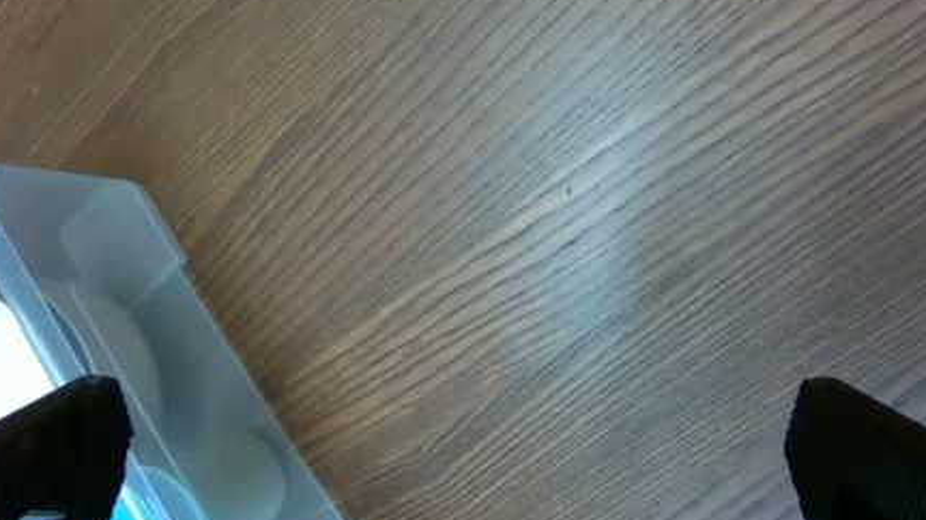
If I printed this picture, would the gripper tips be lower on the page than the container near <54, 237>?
Yes.
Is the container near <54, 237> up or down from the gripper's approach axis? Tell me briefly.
Go down.
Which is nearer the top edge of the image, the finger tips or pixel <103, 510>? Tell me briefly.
The finger tips are nearer the top of the image than pixel <103, 510>.
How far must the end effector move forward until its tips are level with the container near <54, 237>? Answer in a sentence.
Along the gripper's pointing direction, the container near <54, 237> lies ahead of the fingertips by 249 millimetres.
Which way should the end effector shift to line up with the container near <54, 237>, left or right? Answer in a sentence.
From the hand's current position, the container near <54, 237> is to the left.
